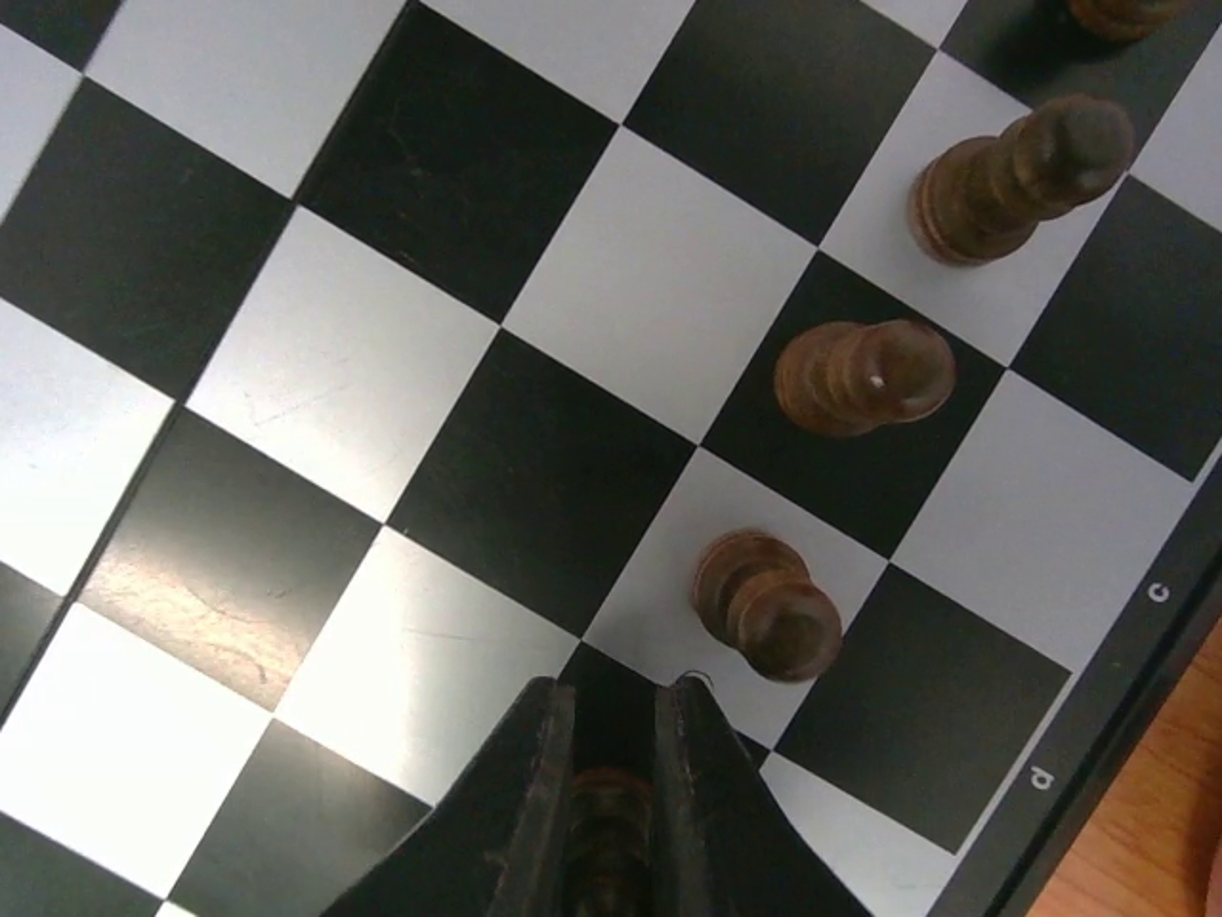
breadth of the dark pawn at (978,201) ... 11 millimetres
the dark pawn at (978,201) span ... 28 millimetres
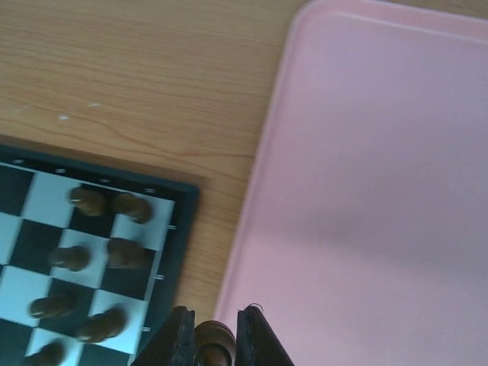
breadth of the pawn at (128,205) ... 12 millimetres
